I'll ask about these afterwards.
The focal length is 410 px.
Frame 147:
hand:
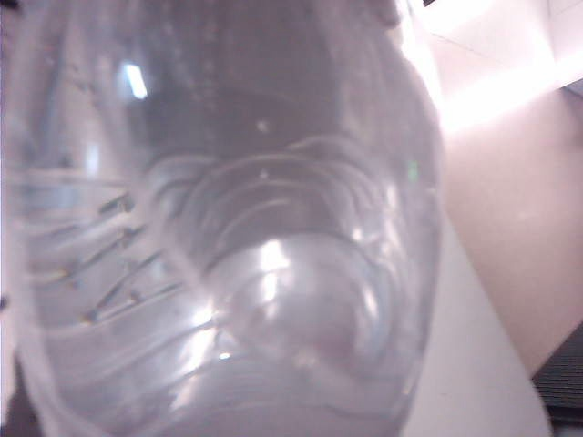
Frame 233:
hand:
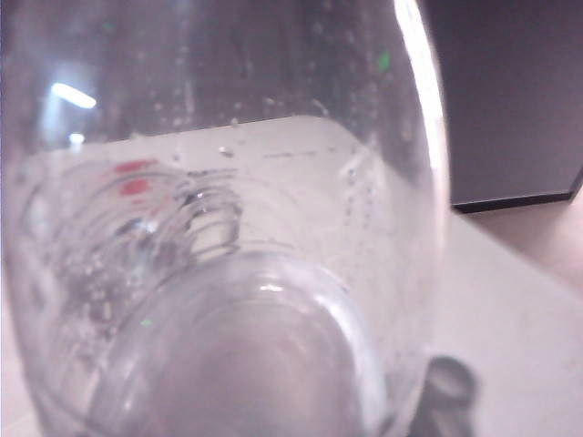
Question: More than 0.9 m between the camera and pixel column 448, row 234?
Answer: No

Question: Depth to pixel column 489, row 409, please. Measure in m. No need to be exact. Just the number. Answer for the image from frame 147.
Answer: 0.4

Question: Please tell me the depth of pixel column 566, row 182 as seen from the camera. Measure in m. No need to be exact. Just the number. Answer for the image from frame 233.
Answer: 1.8

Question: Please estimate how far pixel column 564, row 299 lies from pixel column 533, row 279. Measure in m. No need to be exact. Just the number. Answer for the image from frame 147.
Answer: 0.4

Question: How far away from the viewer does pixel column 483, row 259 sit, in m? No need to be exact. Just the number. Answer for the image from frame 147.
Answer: 2.0

